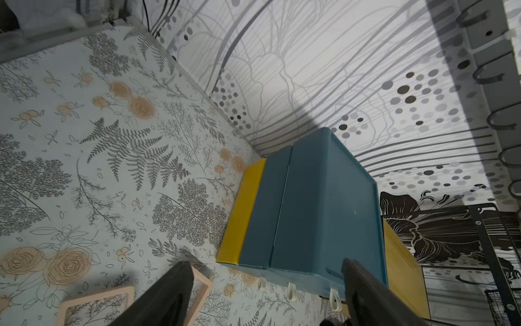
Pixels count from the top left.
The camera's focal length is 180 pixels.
The yellow slab at x=228, y=255 is located 24.7 cm from the end effector's fingertips.
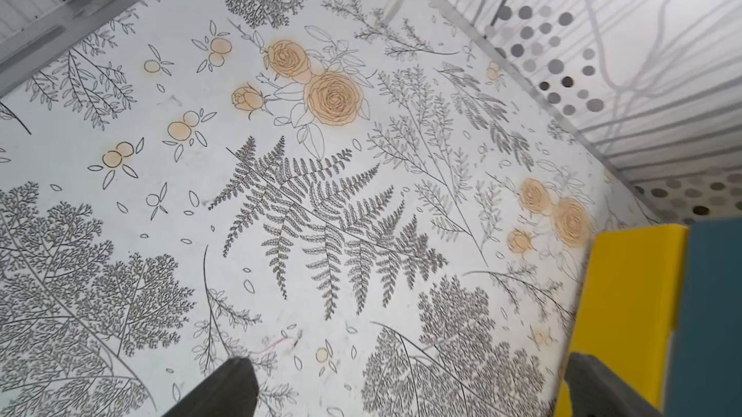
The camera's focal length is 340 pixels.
The yellow slab at x=634, y=277 is located 21.2 cm from the end effector's fingertips.
